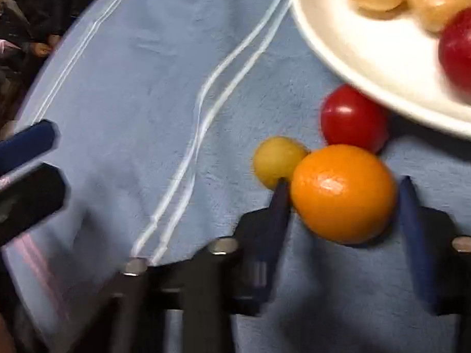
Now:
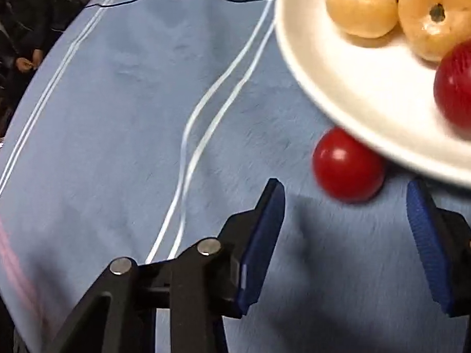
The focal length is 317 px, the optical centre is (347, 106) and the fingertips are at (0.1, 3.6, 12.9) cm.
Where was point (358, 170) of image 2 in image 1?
[365, 123]
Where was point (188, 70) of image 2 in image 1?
[206, 43]
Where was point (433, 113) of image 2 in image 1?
[437, 77]
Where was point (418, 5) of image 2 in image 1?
out of view
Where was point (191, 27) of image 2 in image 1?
[210, 4]
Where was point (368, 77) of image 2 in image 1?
[377, 44]
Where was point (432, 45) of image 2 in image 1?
[436, 15]
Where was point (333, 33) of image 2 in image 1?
[345, 7]
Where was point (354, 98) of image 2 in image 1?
[363, 61]
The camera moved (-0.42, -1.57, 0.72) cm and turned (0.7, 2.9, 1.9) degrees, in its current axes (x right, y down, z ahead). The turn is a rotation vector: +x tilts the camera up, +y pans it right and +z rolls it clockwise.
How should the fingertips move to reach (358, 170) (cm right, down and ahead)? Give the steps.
Same point in image 1: (365, 123)
Lens distortion: small
With the camera's turn undone = (365, 123) rotated by (-0.7, -2.9, -1.9) degrees = (350, 127)
Shift in y = 127 - 170 = -43 px
Pixels from centre = 127 - 106 = 21 px
Depth = (focal length * move down - pixels from centre * move ahead) / shift = (317 * (-1.57) - 21 * 0.72) / (-43) = (-497.69 - 15.12) / (-43) = -512.81 / (-43) = 11.9 cm
Right of the camera = (x - centre x) * depth / focal length = (358 - 347) * 11.9 / 317 = 0.4 cm
Down from the camera = (y - centre y) * depth / focal length = (170 - 106) * 11.9 / 317 = 2.4 cm
From the fingertips = (right, down, depth) - fingertips = (0.4, 2.4, 11.9) - (0.1, 3.6, 12.9) = (0.3, -1.2, -1.0) cm
Between the fingers? maybe
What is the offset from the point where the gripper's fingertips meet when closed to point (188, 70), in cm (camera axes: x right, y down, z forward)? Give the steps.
Same point in image 1: (206, 43)
Lens distortion: too large to triangulate
Estimated depth: about 19.8 cm
Right of the camera: about -10.9 cm
Down from the camera: about -2.5 cm
From the fingertips = (right, down, depth) - fingertips = (-10.9, -2.5, 19.8) - (0.1, 3.6, 12.9) = (-11.0, -6.1, 6.9) cm
Between the fingers? no
